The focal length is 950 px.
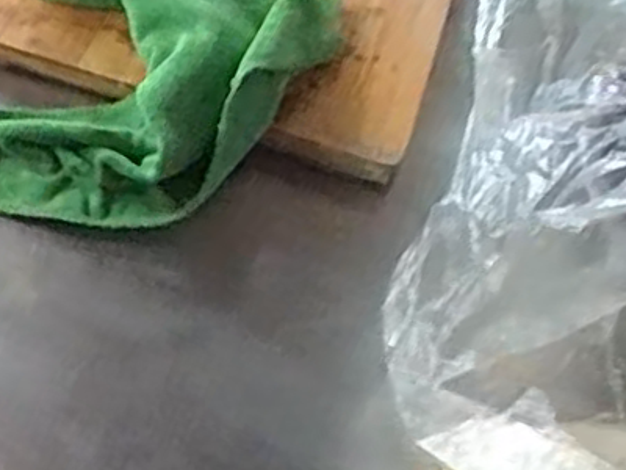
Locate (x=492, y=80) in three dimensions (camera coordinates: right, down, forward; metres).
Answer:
(0.106, -0.098, 0.635)

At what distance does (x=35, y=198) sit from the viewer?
1.765ft

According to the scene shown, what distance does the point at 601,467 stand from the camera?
43.5cm

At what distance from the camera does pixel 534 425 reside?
18.19 inches

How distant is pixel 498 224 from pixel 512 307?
1.65 inches

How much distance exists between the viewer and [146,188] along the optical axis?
54.3cm

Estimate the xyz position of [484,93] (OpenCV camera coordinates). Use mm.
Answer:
(101, -89, 632)

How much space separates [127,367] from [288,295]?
0.100 m

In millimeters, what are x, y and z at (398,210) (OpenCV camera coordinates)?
(45, -15, 587)

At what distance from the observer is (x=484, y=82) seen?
2.068 ft

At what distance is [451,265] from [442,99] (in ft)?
0.534

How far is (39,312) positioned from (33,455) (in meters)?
0.079

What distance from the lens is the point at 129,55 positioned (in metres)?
0.592

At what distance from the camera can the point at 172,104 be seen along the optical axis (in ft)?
1.765

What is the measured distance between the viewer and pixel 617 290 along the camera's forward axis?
41.8 centimetres

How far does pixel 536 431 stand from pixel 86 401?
0.211m

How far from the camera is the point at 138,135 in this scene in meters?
0.541

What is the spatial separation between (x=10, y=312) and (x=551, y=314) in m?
0.268
